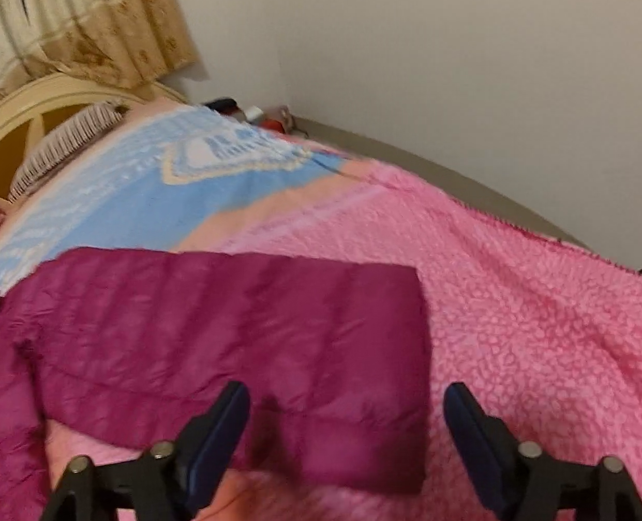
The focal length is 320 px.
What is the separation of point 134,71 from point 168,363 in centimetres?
164.6

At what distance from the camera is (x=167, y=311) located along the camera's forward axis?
0.613 feet

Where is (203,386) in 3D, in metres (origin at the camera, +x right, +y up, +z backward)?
(-0.062, -0.063, -0.146)

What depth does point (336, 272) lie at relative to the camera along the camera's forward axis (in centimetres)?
19.3

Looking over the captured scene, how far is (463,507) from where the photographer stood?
0.091m

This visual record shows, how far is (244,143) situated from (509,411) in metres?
0.444

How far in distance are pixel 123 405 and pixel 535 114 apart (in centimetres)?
102.0

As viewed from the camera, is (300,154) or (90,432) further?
(300,154)

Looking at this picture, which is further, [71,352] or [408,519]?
[71,352]

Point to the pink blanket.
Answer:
(559, 343)

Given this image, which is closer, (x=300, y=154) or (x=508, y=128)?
(x=300, y=154)

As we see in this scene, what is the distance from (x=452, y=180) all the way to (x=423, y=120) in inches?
10.00

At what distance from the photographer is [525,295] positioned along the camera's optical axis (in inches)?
6.46

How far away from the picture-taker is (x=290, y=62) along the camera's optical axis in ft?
4.909

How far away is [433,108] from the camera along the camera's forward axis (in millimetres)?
982

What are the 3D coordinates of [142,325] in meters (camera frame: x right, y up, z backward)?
(-0.119, -0.039, -0.182)

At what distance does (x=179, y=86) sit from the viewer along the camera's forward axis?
1.401 m

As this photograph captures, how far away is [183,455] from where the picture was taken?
0.214 ft
